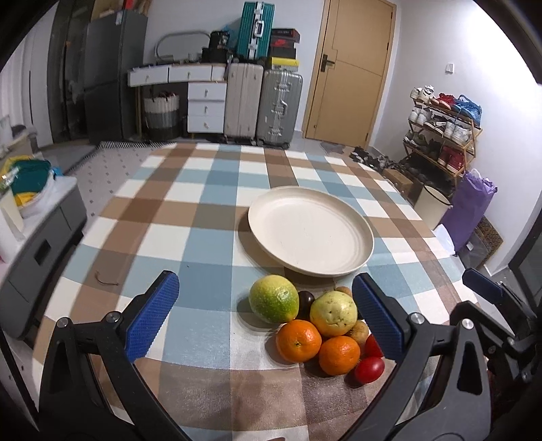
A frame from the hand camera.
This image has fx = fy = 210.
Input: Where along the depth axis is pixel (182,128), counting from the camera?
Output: 2064 mm
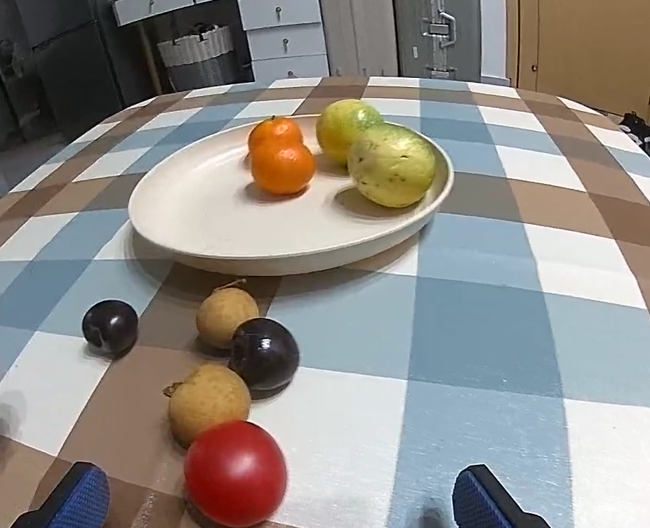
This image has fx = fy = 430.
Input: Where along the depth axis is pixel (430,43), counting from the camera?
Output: 1759 mm
